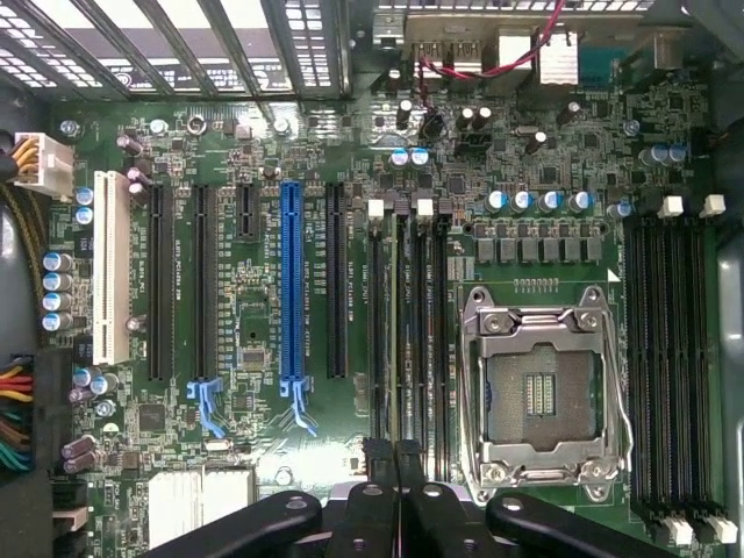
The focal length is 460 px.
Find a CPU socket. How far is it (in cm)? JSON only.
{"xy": [549, 423], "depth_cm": 21.5}
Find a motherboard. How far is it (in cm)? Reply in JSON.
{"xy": [443, 272], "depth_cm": 21.6}
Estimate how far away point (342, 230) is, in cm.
21.6
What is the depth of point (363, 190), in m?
0.219
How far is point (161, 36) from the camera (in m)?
0.167
